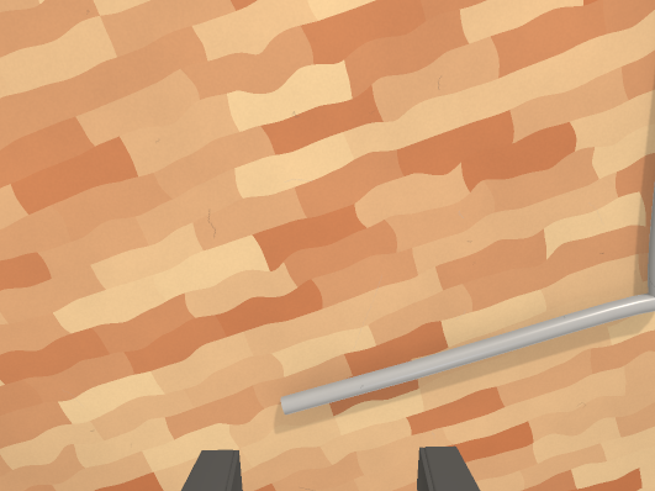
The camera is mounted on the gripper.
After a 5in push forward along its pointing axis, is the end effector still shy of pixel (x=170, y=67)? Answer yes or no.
no

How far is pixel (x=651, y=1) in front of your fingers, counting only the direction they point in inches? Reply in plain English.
Projected onto the approach axis, the distance from the fingertips to pixel (x=651, y=1) comes to 3.6in.

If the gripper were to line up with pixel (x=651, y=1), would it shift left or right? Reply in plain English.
Relative to the end effector, pixel (x=651, y=1) falls on the right.

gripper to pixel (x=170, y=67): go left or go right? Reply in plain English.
The side of the gripper that pixel (x=170, y=67) is on is the left.

